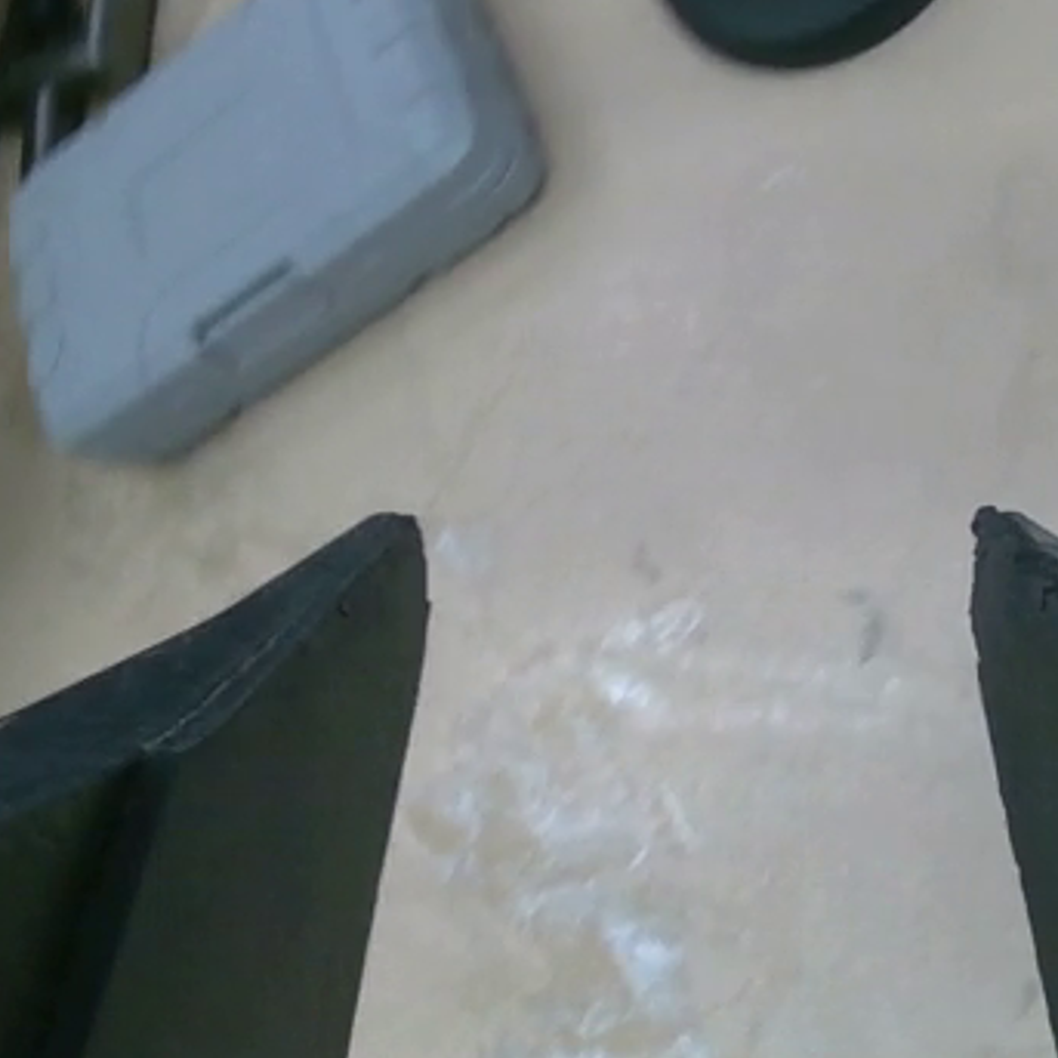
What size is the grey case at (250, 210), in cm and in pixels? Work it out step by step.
Real size ≈ 20.1 cm
Edges: (34, 384), (489, 19)
Apparent size = √((489 - 34)² + (384 - 19)²) = 583 px
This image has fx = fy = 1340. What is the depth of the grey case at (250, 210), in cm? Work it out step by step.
Distance from the camera = focal length · real size / apparent size = 1340 · 20.1 / 583 = 46.2 cm
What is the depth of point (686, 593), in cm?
38.1
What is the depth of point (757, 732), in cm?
36.1
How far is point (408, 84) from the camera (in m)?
0.412
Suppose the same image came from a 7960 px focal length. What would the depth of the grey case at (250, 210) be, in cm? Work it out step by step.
Distance from the camera = focal length · real size / apparent size = 7960 · 20.1 / 583 = 274.4 cm
